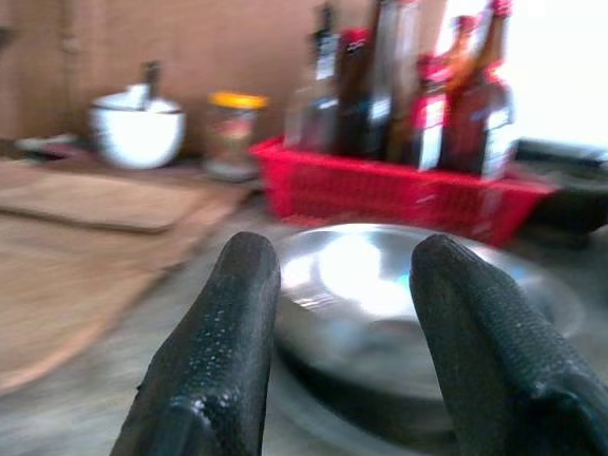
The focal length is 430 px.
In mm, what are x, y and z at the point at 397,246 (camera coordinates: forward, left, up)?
(278, -61, -12)

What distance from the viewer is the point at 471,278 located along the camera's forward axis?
3.01 inches

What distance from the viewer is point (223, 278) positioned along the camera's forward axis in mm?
78

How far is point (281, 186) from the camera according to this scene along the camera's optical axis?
0.449 metres

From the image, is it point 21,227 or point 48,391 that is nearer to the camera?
point 48,391

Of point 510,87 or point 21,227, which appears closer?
point 21,227

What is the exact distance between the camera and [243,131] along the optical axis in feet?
1.879

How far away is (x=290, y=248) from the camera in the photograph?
25.0cm

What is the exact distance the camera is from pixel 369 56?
457mm

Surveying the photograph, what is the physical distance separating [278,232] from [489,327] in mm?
385

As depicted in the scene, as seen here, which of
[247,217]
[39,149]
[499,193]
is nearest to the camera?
[499,193]

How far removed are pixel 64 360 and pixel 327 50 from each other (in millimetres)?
365

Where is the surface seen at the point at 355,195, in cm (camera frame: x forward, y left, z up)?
(44.3, -5.3, 3.4)

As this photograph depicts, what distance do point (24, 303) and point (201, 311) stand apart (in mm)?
242

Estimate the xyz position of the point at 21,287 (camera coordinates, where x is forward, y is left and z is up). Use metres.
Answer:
(0.273, 0.178, -0.038)

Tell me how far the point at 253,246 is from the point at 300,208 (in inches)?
14.58

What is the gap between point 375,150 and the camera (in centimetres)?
46.8

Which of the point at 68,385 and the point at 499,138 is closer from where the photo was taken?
the point at 68,385

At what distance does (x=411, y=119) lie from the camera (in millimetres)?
448

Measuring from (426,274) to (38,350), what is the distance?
0.681 feet

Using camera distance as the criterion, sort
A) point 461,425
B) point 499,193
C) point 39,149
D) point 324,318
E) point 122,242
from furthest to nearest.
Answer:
point 39,149
point 499,193
point 122,242
point 324,318
point 461,425

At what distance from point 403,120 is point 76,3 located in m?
0.534

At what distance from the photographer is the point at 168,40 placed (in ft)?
2.074
